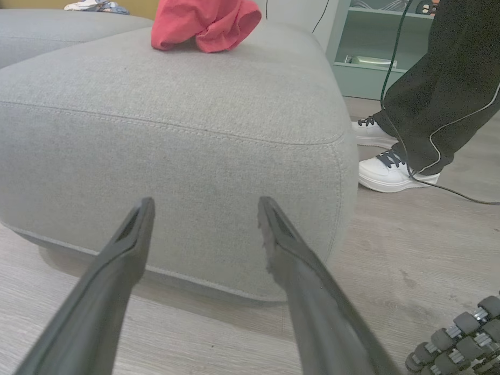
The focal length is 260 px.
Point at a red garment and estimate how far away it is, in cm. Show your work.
Location: (209, 13)
Endpoints: (155, 20), (260, 20)
Size in the image = 260 - 155 = 105 px
Actual size ≈ 14.9 cm
Depth = focal length · actual size / size in the image = 260 · 14.9 / 105 = 36.9 cm
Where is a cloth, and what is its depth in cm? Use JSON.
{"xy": [445, 87], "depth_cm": 60.9}
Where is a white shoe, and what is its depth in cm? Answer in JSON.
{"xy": [384, 174], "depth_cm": 73.3}
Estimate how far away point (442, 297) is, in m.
0.478
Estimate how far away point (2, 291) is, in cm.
46.2
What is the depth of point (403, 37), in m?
1.335
